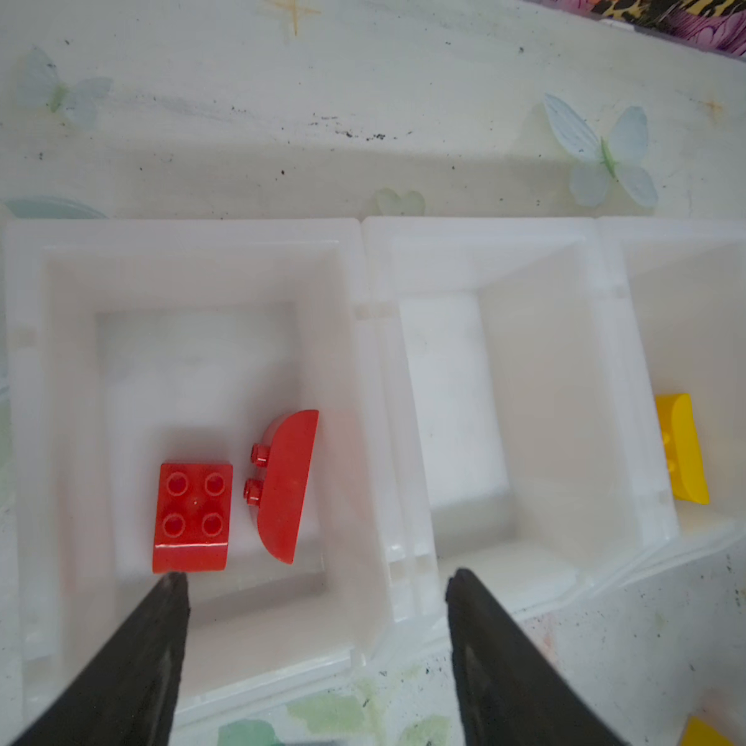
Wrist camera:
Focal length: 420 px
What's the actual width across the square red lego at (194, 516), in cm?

Approximately 3.1 cm.

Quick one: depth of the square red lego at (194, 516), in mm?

Approximately 184 mm.

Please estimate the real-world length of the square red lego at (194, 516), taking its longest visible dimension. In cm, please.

Approximately 4.6 cm.

